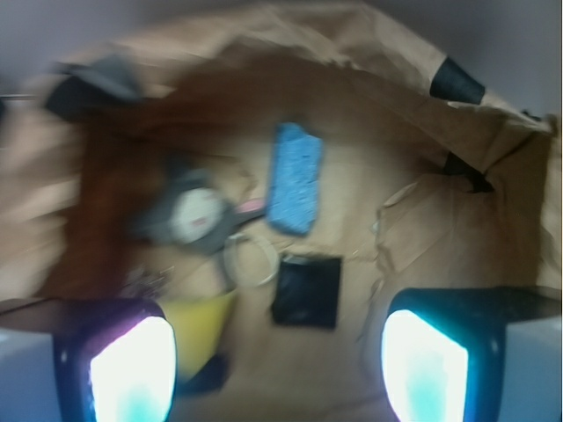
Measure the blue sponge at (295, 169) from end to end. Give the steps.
Physical span: about 7.1 cm
Endpoints: (288, 233), (301, 128)
Apparent span = sqrt((301 - 288)^2 + (233 - 128)^2) = 106 px
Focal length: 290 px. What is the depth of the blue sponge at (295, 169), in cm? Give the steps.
Depth = focal length * physical span / apparent span = 290 * 7.1 / 106 = 19.4 cm
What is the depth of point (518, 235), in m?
0.132
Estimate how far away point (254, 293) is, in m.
0.201
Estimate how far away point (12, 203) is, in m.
0.100
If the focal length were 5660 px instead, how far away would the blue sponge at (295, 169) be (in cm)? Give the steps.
Depth = focal length * physical span / apparent span = 5660 * 7.1 / 106 = 379.1 cm
